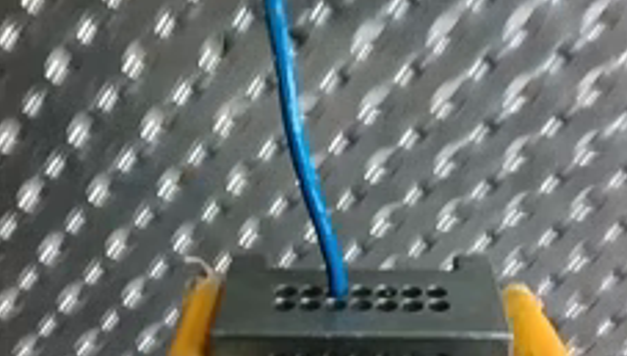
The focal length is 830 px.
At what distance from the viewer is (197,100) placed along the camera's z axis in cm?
22.7

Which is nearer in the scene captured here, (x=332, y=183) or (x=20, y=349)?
(x=332, y=183)

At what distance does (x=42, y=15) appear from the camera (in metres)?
0.215

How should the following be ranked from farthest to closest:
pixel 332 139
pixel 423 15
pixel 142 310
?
pixel 142 310
pixel 332 139
pixel 423 15

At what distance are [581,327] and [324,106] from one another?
0.388 feet

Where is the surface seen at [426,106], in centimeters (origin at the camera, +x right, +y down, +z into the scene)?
(3.1, -2.0, 22.7)

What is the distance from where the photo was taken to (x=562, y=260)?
256 millimetres

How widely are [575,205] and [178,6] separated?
0.419 ft

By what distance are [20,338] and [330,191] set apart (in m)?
0.115

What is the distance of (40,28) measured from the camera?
0.711 feet

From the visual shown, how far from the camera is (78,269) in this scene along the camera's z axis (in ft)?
0.850

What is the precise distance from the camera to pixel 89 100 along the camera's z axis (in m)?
0.228

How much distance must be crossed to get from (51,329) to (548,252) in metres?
0.161

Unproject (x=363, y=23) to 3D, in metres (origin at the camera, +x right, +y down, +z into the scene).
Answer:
(0.013, -0.040, 0.215)

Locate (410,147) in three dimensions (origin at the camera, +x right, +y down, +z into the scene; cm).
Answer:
(2.7, -0.9, 23.5)

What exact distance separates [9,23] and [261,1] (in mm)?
64

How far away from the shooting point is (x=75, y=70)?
0.731ft

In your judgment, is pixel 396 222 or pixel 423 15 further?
pixel 396 222

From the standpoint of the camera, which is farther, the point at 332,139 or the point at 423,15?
the point at 332,139

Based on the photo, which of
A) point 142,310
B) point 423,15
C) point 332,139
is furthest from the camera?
point 142,310

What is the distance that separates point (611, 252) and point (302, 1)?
12.5 cm

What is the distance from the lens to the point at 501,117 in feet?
0.752

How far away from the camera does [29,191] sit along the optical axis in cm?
24.4
